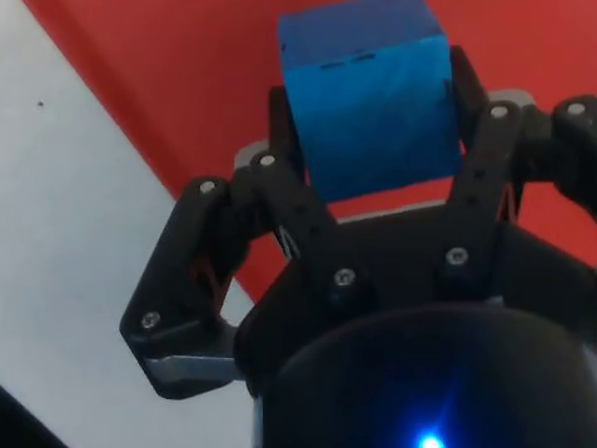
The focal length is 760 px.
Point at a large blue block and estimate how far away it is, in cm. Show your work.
Location: (356, 153)
Endpoints: (294, 112), (451, 76)
Size in pixels = sqrt((451 - 294)^2 + (112 - 76)^2) = 161 px
Physical size ≈ 4.4 cm
Distance = focal length * physical size / size in pixels = 760 * 4.4 / 161 = 20.8 cm
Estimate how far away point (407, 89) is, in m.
0.21
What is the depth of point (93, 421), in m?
0.57
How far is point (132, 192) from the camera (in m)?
0.43
